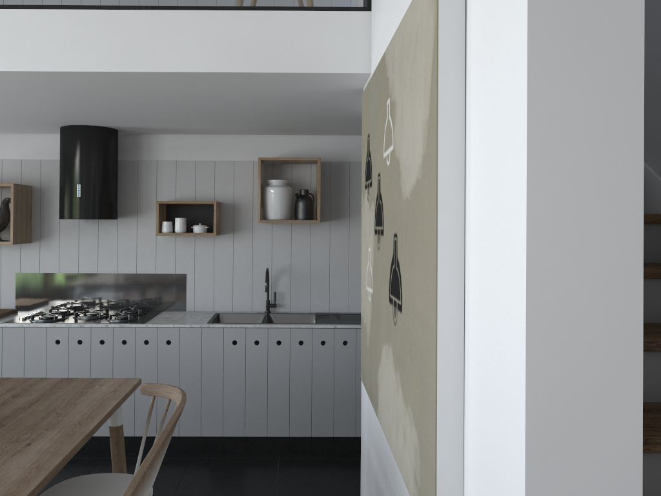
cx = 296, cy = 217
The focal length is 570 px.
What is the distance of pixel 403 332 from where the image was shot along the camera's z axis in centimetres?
150

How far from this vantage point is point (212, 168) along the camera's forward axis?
452 cm

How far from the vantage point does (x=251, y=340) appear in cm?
394

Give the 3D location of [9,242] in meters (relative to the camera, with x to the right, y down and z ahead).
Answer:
(-2.13, 0.19, 4.21)

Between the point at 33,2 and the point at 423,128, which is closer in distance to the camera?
the point at 423,128

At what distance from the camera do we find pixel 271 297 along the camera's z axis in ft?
14.8

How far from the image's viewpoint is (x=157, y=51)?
2619 millimetres

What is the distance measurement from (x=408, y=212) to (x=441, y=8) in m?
0.50

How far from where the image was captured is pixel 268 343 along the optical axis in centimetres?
394

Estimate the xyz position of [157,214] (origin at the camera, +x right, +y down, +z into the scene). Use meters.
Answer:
(-1.05, -0.02, 4.27)

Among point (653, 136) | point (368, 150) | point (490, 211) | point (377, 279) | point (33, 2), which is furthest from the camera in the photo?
point (33, 2)

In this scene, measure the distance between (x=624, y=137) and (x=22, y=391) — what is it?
2.40m

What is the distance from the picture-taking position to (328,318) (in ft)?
13.8

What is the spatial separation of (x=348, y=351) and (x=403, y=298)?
2554 mm

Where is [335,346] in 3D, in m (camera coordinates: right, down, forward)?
(0.26, 0.89, 3.94)

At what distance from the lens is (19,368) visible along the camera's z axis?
3932 mm

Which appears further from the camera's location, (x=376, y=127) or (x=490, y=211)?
(x=376, y=127)

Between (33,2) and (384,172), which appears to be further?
(33,2)

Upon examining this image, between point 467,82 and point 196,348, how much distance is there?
10.5 ft

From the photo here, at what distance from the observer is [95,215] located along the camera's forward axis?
13.5 ft

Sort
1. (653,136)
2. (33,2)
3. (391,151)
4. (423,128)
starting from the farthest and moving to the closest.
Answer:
1. (33,2)
2. (653,136)
3. (391,151)
4. (423,128)

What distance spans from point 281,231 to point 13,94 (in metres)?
2.15

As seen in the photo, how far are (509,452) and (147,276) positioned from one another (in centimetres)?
391
